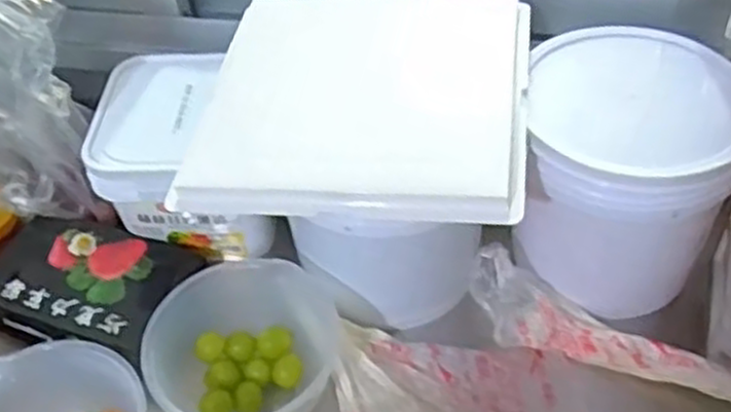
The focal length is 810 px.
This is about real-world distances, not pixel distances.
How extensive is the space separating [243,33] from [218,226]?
18.7 cm

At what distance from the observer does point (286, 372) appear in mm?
709

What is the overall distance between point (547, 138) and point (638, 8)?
0.197 m

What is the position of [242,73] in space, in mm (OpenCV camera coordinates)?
(-110, -118, 723)

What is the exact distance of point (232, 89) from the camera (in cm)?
71.3

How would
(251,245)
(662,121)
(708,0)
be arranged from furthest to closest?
(251,245) > (708,0) > (662,121)

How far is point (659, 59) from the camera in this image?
70.0cm

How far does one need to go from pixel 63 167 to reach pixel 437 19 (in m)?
0.378

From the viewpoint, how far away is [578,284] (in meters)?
0.740

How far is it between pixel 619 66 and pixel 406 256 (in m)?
0.249

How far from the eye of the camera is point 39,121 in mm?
725

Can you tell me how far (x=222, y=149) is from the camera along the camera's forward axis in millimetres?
670

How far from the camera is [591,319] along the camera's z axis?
746mm

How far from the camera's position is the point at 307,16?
76.2cm

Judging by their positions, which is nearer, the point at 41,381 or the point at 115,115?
the point at 41,381

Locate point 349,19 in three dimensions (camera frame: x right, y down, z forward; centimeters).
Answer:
(-1.5, -17.4, 75.6)

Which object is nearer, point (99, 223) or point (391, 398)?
point (391, 398)

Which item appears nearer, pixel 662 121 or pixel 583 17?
pixel 662 121

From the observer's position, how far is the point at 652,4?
2.455 feet

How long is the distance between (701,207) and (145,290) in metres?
0.500

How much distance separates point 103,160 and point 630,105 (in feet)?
1.521

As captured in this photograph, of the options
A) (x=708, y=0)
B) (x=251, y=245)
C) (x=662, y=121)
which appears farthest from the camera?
(x=251, y=245)

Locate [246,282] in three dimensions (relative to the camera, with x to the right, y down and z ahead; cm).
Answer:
(-10.5, 6.7, 71.8)
